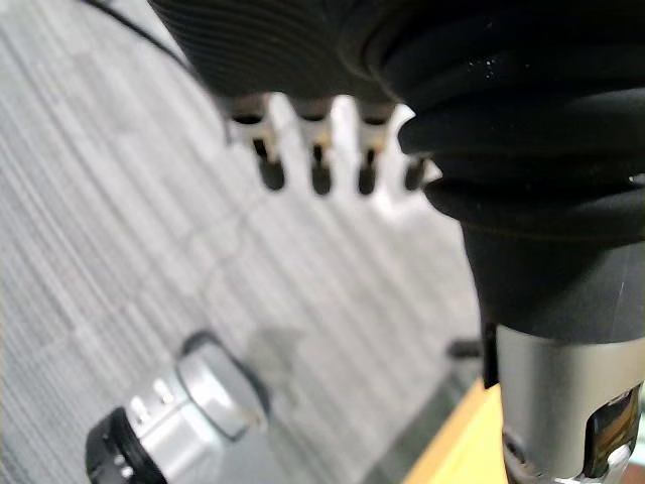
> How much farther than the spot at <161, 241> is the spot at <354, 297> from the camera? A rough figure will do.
103 mm
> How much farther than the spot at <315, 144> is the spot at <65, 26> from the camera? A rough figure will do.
413 mm
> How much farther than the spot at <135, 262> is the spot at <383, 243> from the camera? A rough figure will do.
193 mm
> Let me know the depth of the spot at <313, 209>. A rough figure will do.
665 mm
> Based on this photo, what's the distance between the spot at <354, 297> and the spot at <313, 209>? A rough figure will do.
211 mm
